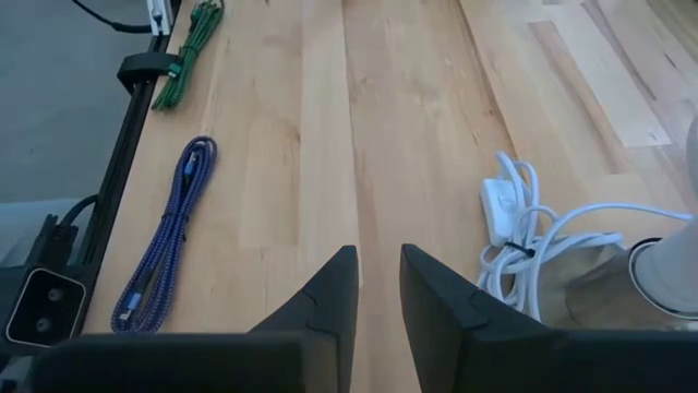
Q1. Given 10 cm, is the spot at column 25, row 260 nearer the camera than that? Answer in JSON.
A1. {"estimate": false}

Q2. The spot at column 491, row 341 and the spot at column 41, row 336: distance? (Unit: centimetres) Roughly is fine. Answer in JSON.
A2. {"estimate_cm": 26}

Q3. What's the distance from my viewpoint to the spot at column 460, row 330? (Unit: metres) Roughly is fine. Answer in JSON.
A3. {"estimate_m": 0.07}

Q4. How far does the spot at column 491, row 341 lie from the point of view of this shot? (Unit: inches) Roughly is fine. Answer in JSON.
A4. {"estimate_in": 2}

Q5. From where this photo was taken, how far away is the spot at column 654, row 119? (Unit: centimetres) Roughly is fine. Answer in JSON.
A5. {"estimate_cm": 31}

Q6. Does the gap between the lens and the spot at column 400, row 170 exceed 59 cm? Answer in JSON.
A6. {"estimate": false}

